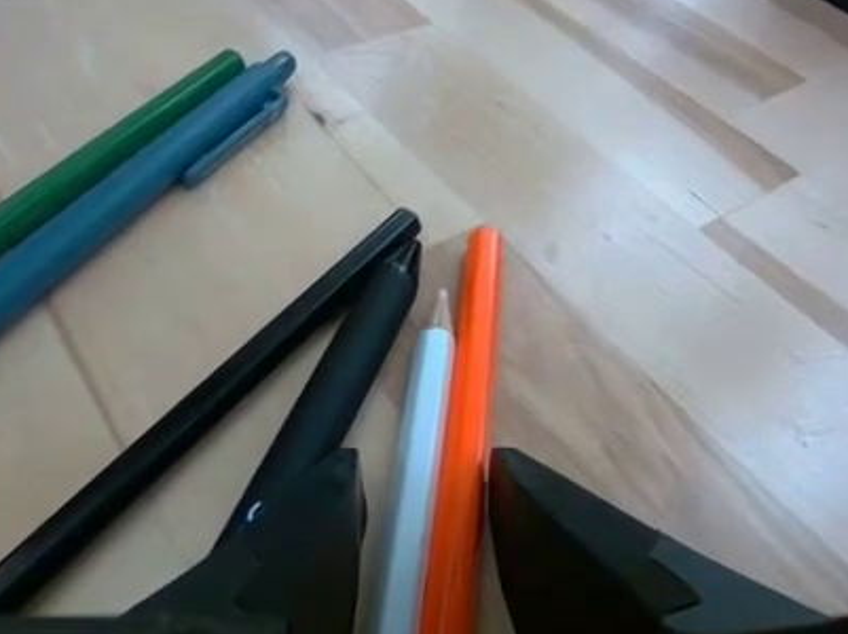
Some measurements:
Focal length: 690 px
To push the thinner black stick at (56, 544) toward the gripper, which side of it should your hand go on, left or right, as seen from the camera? left
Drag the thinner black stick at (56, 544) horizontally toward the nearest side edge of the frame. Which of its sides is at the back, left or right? right
